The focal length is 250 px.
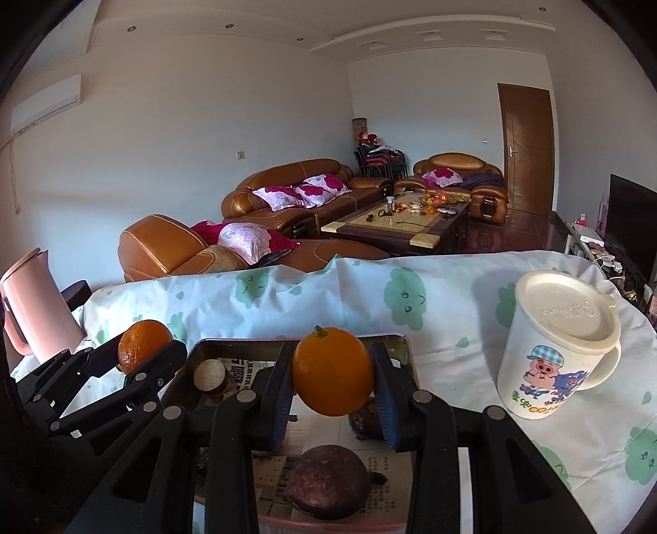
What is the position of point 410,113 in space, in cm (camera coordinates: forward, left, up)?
(335.1, -131.4, 281.5)

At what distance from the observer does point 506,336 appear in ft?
0.671

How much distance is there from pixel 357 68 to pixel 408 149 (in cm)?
188.9

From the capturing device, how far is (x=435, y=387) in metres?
0.196

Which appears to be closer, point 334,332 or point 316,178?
point 334,332

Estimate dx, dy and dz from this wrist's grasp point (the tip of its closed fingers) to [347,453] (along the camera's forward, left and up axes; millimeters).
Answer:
(-8, -8, -61)

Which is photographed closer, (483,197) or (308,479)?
(308,479)

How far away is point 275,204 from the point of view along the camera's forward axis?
2.244 meters

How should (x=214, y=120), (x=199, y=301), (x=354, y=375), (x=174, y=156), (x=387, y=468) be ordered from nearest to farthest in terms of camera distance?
(x=354, y=375), (x=387, y=468), (x=199, y=301), (x=174, y=156), (x=214, y=120)

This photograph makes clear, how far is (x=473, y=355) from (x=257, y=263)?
4.008 feet

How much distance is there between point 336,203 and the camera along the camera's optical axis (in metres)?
2.610

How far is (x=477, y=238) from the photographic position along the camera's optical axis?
2435 mm

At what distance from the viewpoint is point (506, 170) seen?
296.2cm

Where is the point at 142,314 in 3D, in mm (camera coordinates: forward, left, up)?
(298, 282, -47)

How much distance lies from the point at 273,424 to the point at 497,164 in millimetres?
4355

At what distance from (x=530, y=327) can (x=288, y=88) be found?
3803 millimetres

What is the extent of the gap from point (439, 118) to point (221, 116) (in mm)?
3213

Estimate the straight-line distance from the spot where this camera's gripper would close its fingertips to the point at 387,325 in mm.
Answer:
125

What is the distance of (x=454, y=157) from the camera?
3.085m

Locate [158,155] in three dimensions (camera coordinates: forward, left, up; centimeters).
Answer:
(173.6, 163.4, 120.9)

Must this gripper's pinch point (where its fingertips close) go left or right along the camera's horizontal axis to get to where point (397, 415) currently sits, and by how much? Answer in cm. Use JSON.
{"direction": "right", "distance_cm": 2.0}

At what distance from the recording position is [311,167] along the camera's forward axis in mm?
3049

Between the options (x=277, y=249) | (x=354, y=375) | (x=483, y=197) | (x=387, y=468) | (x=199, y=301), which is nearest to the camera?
(x=354, y=375)

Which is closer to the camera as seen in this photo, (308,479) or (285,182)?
(308,479)

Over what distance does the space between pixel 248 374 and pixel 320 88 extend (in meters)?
4.290

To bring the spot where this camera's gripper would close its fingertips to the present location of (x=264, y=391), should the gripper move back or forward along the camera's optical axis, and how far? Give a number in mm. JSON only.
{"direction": "back", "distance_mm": 47}

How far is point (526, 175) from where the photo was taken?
9.153ft
